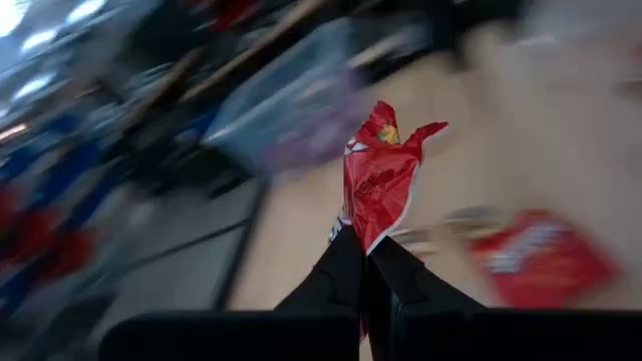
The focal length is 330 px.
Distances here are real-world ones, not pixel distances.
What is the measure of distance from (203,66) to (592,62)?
139.62 inches

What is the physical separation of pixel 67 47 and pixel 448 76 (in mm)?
4465

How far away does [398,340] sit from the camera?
61 mm

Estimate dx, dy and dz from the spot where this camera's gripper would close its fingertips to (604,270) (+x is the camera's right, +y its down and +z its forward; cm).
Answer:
(18.5, 4.1, 11.3)

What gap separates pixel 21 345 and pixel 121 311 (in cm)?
92.9

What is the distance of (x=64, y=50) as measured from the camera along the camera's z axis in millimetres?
3532

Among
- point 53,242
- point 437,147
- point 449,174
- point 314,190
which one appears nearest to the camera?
point 449,174

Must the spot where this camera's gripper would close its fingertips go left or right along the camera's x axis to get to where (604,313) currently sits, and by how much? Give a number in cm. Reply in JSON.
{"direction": "right", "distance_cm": 2.0}

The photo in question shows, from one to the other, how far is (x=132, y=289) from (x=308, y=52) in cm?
327.7

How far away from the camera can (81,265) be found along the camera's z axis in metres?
3.290

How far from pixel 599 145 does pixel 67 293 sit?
430.9 cm

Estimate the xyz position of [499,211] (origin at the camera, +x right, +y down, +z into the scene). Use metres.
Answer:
(0.165, 0.026, 0.302)

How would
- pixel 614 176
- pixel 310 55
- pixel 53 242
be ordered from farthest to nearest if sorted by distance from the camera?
1. pixel 53 242
2. pixel 310 55
3. pixel 614 176

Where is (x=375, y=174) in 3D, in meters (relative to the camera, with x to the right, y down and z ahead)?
(0.015, -0.002, 0.095)

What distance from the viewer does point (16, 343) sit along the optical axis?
9.368 ft

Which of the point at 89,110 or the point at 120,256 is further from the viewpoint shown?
the point at 120,256

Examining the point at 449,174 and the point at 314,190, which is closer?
the point at 449,174

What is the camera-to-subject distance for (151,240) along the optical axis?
3570mm

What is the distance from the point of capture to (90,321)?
10.161 feet

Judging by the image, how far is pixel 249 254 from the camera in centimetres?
52.4

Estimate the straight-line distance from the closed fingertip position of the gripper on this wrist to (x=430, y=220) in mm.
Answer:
258

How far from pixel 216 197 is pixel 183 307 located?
1.219 metres

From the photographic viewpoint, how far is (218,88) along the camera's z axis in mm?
3219

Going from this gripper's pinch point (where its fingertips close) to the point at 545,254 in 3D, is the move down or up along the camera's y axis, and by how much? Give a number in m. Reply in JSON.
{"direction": "down", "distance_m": 0.037}

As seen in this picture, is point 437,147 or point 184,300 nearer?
point 437,147

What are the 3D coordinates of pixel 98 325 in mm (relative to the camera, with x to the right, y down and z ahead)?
(-2061, 1307, 2952)

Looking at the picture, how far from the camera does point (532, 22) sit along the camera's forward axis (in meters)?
0.429
